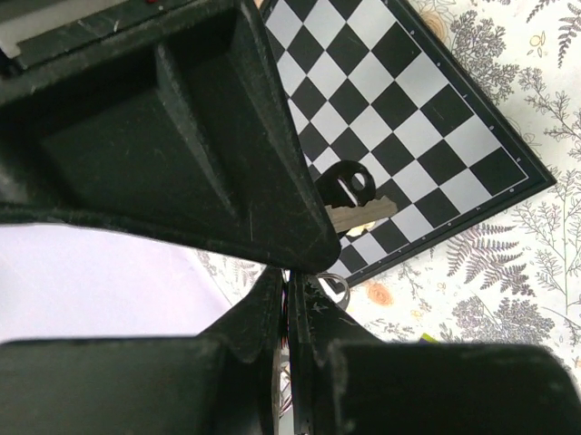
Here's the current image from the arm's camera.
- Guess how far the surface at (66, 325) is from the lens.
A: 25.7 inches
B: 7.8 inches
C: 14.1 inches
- A
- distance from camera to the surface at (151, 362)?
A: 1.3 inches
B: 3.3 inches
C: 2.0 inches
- A
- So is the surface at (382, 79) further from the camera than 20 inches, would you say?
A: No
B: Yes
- A
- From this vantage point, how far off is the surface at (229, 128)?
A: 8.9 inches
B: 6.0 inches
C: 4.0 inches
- C
